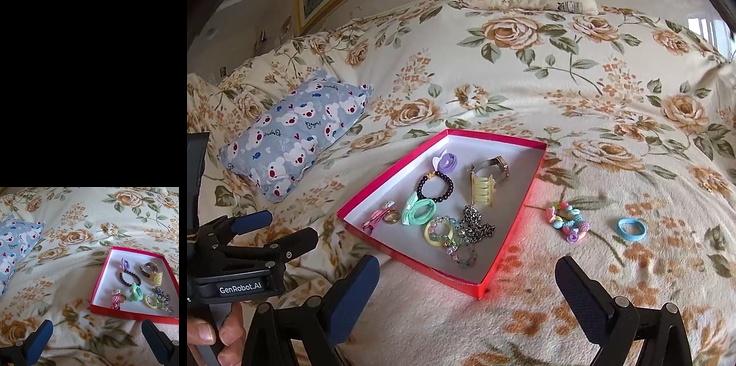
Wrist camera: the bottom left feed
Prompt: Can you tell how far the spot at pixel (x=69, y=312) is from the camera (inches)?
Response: approx. 8.6 inches

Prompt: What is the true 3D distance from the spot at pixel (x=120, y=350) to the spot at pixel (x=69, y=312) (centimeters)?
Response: approx. 13.0 centimeters

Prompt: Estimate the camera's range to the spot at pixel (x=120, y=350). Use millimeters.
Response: approx. 155 millimeters

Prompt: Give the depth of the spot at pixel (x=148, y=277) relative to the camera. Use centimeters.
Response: approx. 28.1 centimeters

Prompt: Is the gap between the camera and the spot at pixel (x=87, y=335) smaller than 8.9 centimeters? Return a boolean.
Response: false

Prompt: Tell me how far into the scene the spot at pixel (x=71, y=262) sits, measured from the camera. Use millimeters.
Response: approx. 400 millimeters

